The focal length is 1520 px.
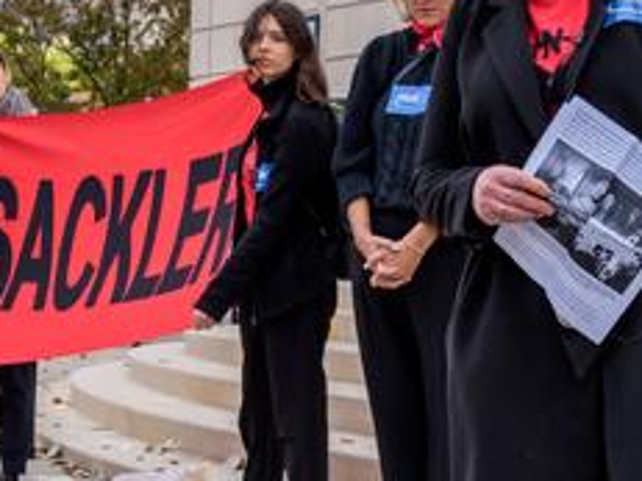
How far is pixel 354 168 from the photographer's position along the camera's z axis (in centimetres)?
527

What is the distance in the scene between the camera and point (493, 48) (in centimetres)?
302

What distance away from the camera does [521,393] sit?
9.24ft

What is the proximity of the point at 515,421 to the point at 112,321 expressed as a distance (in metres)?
4.67

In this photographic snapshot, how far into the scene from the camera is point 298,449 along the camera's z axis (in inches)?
224

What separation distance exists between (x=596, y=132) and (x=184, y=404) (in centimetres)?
699

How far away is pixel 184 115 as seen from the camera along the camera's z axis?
7.39 m

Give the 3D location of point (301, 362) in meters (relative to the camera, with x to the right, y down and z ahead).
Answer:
(-0.08, 0.46, 5.76)

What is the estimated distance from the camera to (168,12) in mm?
27569

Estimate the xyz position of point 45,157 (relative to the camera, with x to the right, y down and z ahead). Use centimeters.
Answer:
(-138, -42, 752)

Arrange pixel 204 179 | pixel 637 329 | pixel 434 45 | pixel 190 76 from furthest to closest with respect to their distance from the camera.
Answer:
pixel 190 76 > pixel 204 179 > pixel 434 45 > pixel 637 329

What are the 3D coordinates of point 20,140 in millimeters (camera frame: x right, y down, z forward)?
(-1502, -504, 7520)

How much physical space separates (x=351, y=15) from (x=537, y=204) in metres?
18.8

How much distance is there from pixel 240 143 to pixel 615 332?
463 centimetres

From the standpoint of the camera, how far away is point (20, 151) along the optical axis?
24.7 ft

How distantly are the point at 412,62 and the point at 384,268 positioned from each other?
1.22 metres

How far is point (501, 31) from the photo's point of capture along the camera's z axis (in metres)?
3.02

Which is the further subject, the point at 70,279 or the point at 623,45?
the point at 70,279

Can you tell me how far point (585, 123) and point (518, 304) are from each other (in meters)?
0.35

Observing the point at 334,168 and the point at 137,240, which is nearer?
the point at 334,168

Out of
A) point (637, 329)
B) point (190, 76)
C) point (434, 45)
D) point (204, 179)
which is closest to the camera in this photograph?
point (637, 329)

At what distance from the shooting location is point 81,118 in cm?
753

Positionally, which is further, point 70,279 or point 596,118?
point 70,279
